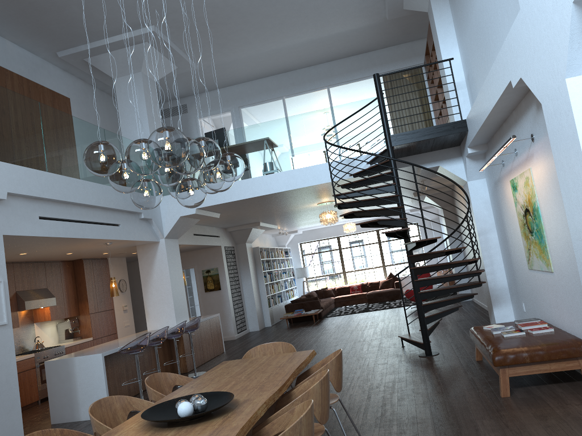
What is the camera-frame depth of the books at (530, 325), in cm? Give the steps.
Opposite edges: (518, 326), (546, 323)
Physical size parallel to the image plane ≈ 33.4 cm
Size in the image = sqrt((546 - 518)^2 + (326 - 323)^2) = 28 px
Focal length ≈ 500 px
Distance = focal length * physical size / size in the image = 500 * 33.4 / 28 = 596.4 cm
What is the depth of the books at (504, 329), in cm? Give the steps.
Opposite edges: (491, 332), (513, 326)
Physical size parallel to the image plane ≈ 26.6 cm
Size in the image = sqrt((513 - 491)^2 + (332 - 326)^2) = 23 px
Distance = focal length * physical size / size in the image = 500 * 26.6 / 23 = 578.3 cm
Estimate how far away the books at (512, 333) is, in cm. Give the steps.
Opposite edges: (501, 335), (525, 332)
Physical size parallel to the image plane ≈ 26.4 cm
Size in the image = sqrt((525 - 501)^2 + (335 - 332)^2) = 24 px
Distance = focal length * physical size / size in the image = 500 * 26.4 / 24 = 550.0 cm
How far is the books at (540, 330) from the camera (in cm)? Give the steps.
Opposite edges: (527, 331), (554, 329)
Physical size parallel to the image plane ≈ 29.2 cm
Size in the image = sqrt((554 - 527)^2 + (331 - 329)^2) = 27 px
Distance = focal length * physical size / size in the image = 500 * 29.2 / 27 = 540.7 cm
